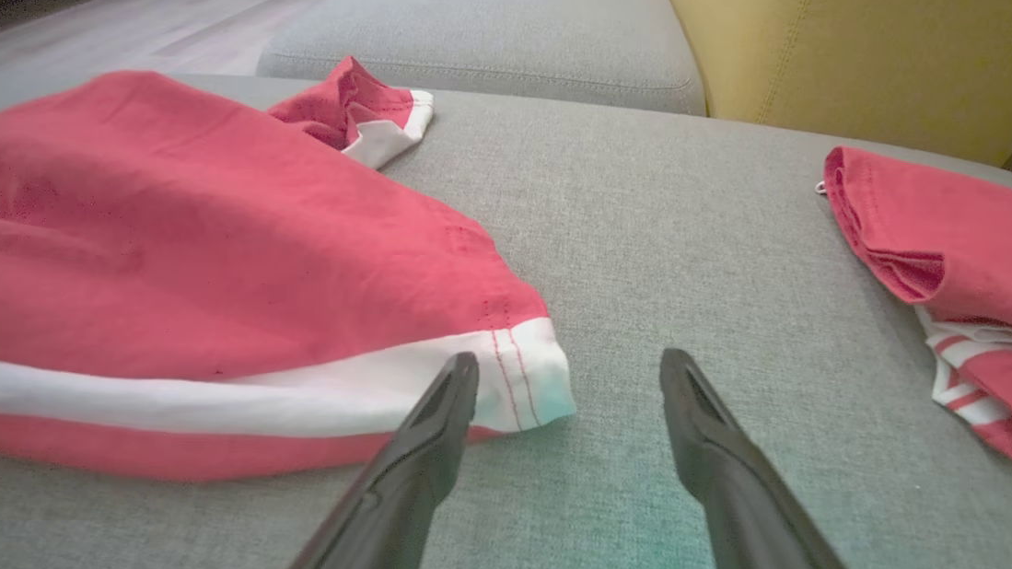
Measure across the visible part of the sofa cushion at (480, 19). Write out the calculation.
True span: about 49.3 cm
Opposite edges: (317, 5), (683, 38)
Span in the image = sqrt((683 - 317)^2 + (38 - 5)^2) = 367 px
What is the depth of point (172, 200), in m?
0.136
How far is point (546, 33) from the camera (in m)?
0.542
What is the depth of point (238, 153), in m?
0.160
